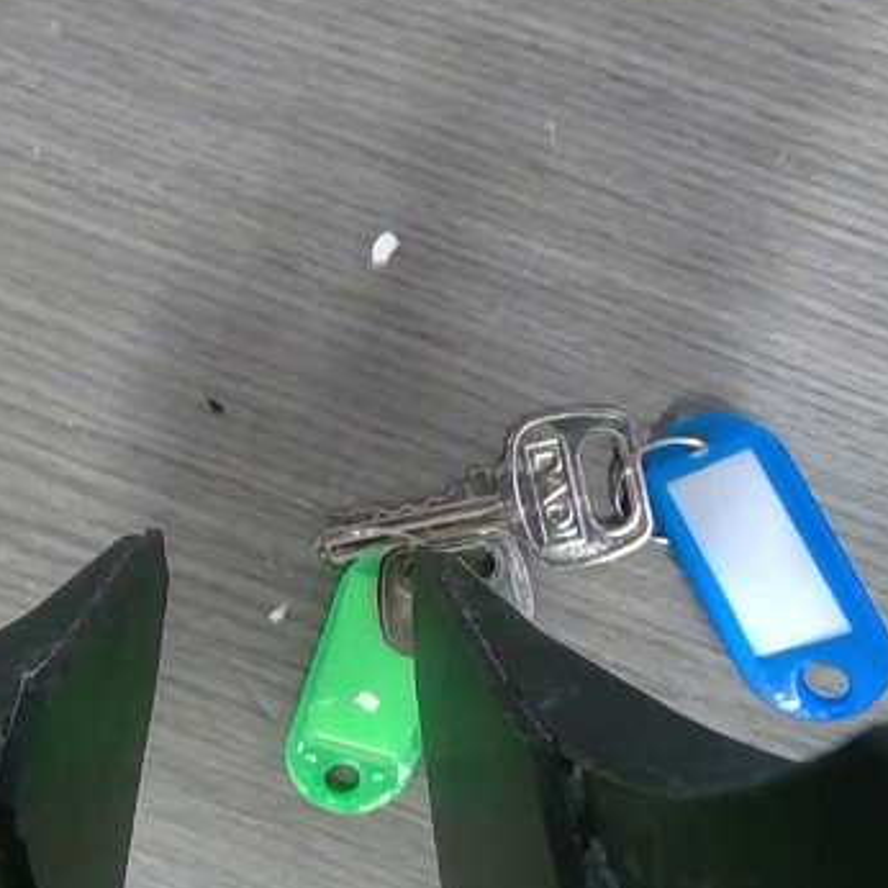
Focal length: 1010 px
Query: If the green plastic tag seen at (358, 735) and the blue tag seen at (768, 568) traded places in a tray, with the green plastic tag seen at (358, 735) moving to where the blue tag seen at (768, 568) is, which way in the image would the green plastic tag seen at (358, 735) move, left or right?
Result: Right.
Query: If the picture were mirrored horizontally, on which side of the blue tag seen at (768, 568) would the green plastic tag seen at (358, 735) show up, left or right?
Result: Right.
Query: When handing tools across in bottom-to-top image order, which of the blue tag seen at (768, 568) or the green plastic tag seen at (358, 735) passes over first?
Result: The green plastic tag.
